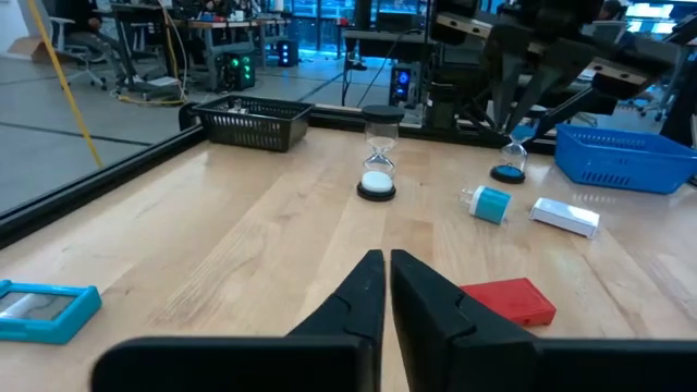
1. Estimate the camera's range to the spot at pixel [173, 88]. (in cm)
377.8 centimeters.
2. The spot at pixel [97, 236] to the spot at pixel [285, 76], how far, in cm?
503.3 centimeters.
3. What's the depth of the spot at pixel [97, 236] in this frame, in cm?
30.8 centimeters.
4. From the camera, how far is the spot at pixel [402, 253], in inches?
4.0 inches.
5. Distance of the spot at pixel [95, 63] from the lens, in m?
4.057 meters.
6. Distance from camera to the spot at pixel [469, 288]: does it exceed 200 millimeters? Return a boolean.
True
